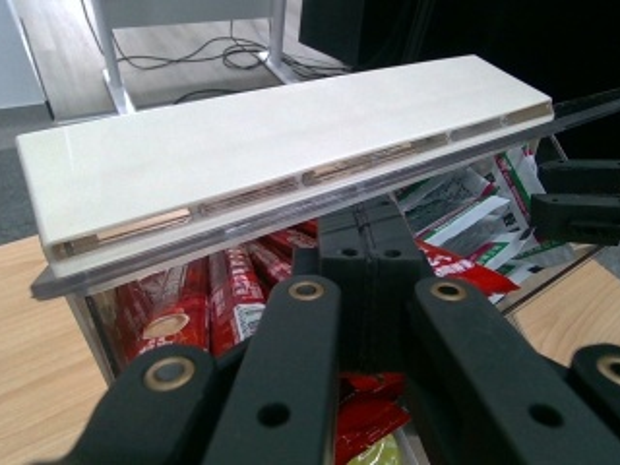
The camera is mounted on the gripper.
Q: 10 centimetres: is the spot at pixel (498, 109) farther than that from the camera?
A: yes
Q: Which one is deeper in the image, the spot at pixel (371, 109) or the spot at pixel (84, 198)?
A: spot at pixel (371, 109)
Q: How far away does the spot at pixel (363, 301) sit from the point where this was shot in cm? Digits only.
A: 9.1
